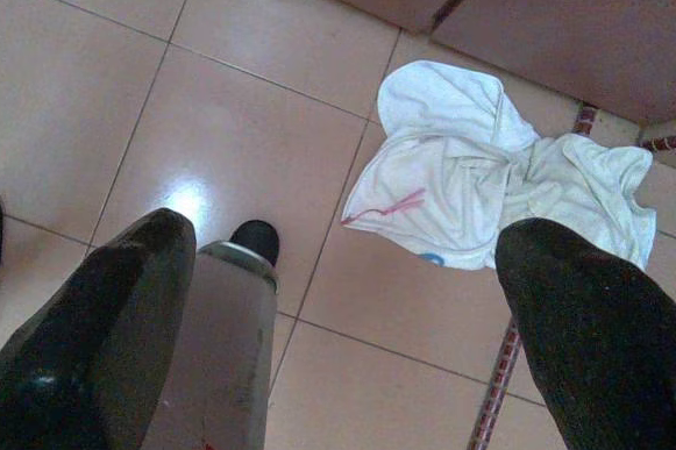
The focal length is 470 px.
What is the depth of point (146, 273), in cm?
7.2
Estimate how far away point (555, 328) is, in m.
0.078
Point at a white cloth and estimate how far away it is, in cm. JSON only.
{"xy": [460, 170], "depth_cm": 66.4}
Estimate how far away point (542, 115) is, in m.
0.700
